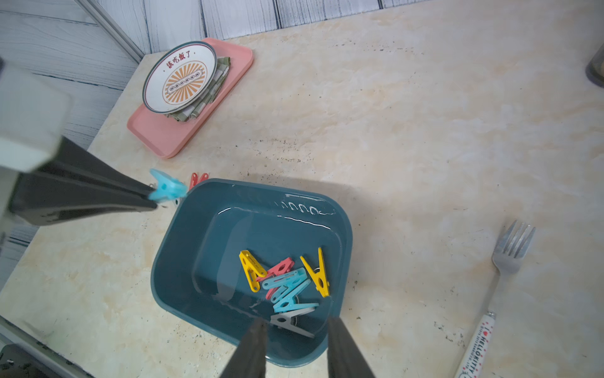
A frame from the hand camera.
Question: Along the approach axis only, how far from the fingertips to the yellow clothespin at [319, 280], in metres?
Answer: approximately 0.13 m

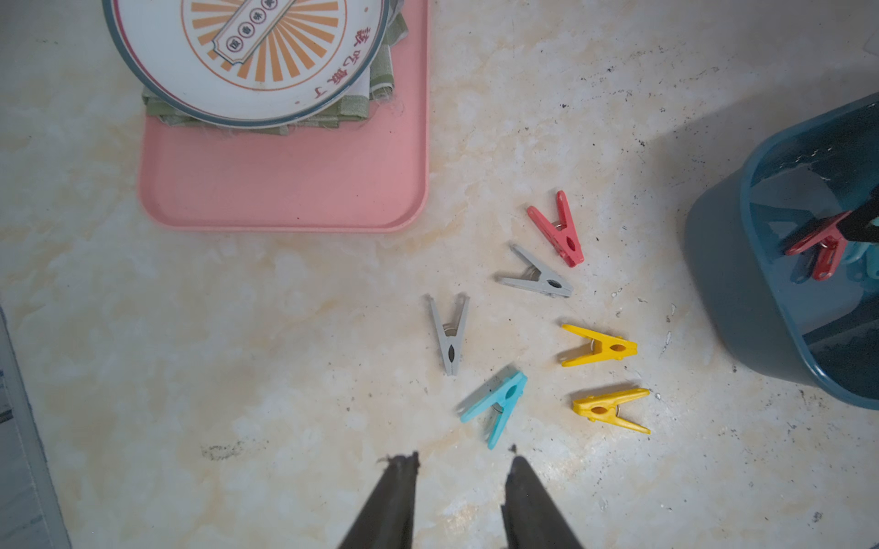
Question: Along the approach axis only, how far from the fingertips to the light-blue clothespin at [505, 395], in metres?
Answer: approximately 0.10 m

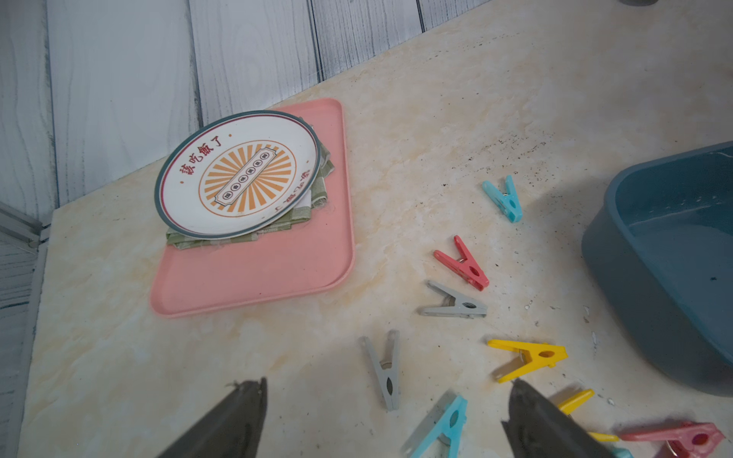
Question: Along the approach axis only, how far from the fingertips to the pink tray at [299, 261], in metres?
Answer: approximately 0.17 m

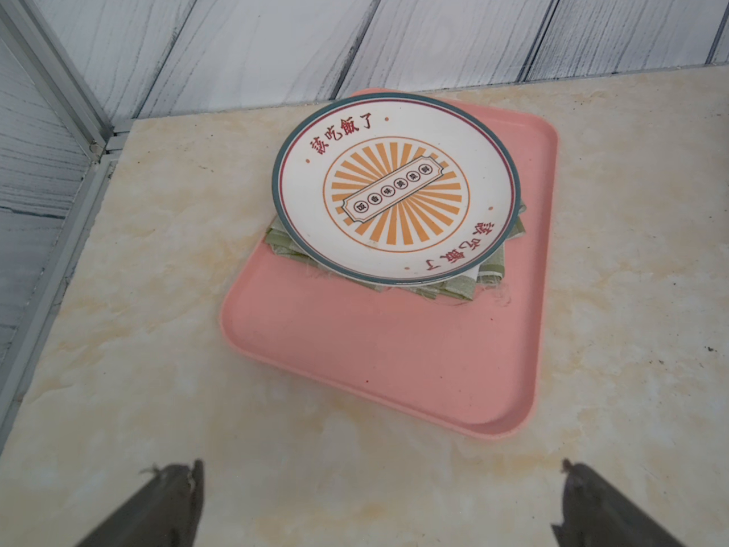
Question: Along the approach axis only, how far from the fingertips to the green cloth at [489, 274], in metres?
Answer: approximately 0.18 m

